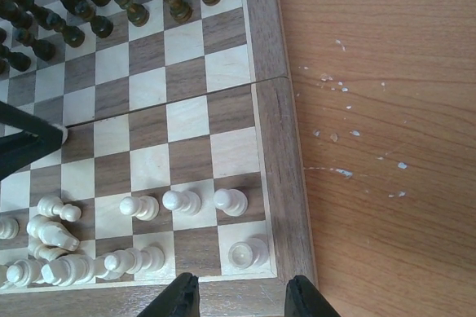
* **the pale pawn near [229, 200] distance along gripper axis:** 7.7 centimetres
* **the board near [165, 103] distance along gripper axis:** 15.3 centimetres
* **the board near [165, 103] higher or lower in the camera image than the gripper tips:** higher
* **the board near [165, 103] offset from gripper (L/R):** left: 5.6 centimetres
